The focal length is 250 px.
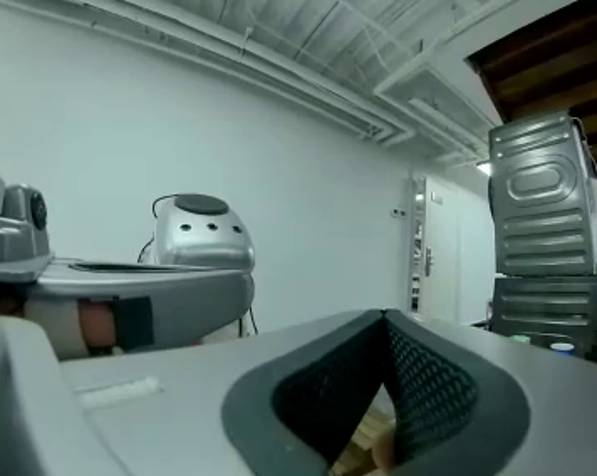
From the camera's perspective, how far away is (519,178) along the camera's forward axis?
90.8 centimetres

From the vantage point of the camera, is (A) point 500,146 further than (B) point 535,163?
Yes

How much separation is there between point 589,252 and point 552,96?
1.392 metres

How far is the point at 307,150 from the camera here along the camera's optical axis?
2.250m

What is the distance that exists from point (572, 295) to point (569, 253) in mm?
184

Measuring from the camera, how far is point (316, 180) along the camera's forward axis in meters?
2.274

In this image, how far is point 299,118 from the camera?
222.9cm

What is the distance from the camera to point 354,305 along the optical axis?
2360 millimetres

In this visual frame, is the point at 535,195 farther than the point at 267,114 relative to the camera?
No

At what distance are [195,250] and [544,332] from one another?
1.358 meters

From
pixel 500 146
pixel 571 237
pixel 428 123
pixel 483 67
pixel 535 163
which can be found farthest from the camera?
pixel 428 123

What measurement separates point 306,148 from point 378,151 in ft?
2.809

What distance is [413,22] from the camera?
1.287 meters

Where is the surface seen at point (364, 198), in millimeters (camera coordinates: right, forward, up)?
(643, 2470, 386)

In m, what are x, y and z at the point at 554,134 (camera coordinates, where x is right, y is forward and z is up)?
(1.161, 0.725, 0.455)

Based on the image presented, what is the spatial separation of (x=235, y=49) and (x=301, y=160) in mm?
1034

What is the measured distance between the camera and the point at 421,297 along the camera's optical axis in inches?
99.59

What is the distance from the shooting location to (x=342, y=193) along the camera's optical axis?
2377 mm

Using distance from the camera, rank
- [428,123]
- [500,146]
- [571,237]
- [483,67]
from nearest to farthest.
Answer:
1. [571,237]
2. [500,146]
3. [483,67]
4. [428,123]

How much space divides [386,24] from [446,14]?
453mm

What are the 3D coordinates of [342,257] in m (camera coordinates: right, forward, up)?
(0.394, 2.345, -0.181)

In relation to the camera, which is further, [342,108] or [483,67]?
[342,108]

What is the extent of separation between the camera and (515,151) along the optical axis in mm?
920
